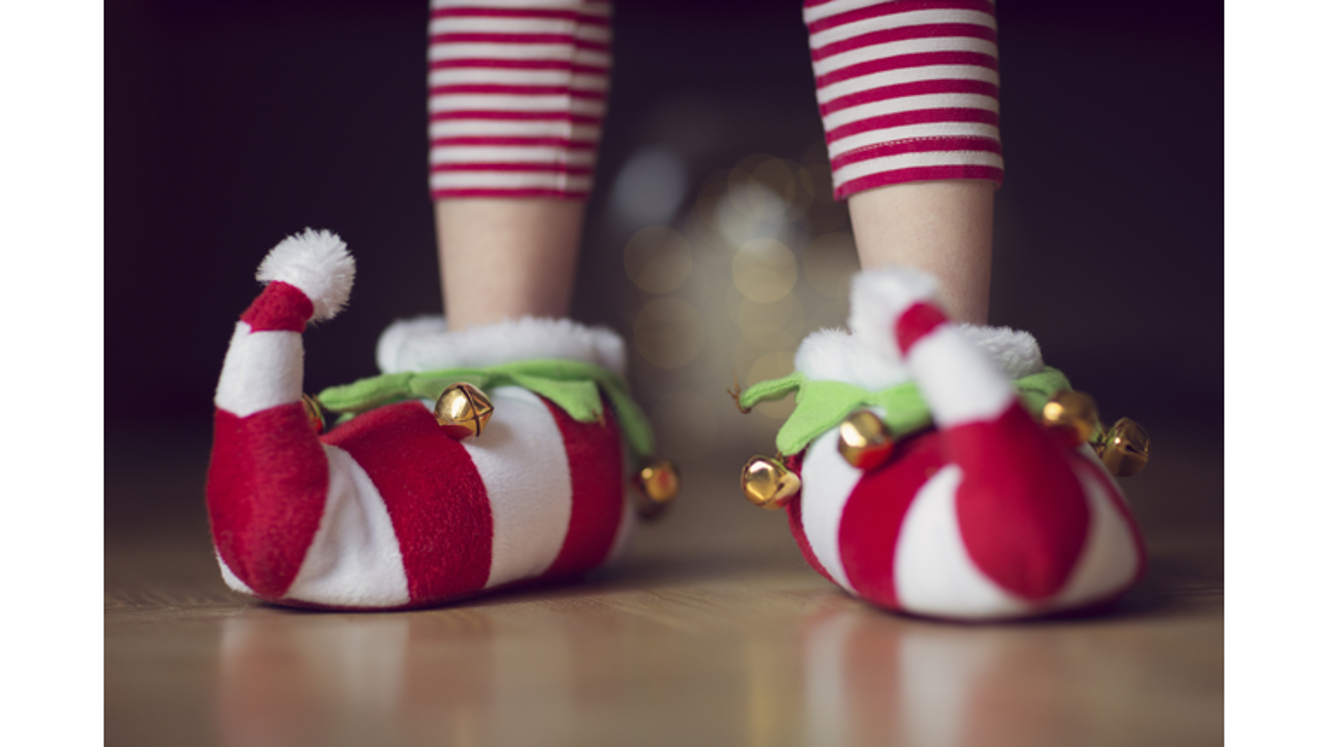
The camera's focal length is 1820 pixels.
The white pom pom near (313, 268) — how wide is it in reality? Measure in mm.
32 millimetres
Would the red and white striped slipper near (405, 462) go between two walls 50 millimetres apart?
Nope
So which is further, the white fur trim near (497, 344) or the white pom pom near (313, 268)?
The white fur trim
